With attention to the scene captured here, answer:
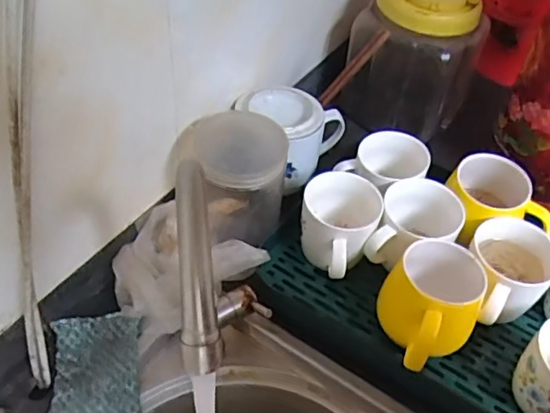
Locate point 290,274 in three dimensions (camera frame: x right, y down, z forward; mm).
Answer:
(17, 75, 610)

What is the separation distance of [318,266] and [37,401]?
1.012 feet

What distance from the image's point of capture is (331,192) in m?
0.609

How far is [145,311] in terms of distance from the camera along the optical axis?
0.556 meters

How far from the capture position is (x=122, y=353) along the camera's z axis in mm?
546

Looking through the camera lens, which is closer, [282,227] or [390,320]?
[390,320]

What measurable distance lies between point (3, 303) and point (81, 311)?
96 millimetres

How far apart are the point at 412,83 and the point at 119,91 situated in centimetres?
40.3

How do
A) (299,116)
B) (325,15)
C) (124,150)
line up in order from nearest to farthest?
(124,150)
(299,116)
(325,15)

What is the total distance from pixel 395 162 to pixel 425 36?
0.159m

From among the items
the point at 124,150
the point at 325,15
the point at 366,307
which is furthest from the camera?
the point at 325,15

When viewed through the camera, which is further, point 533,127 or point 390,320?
point 533,127

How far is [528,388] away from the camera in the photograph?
19.49 inches

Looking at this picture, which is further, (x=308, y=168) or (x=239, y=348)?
(x=308, y=168)

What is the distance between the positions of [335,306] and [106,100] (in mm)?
307

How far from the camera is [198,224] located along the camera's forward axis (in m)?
0.300

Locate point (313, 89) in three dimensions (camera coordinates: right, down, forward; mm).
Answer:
(57, -173, 823)

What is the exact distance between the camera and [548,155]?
2.108 ft

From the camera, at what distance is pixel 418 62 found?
70.6 cm

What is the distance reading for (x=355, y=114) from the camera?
79.7 cm

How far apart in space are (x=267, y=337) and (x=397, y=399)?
0.464 feet

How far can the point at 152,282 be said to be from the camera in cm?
56.7

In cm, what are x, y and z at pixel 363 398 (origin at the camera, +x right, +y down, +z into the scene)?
(8.7, 18.9, 54.7)
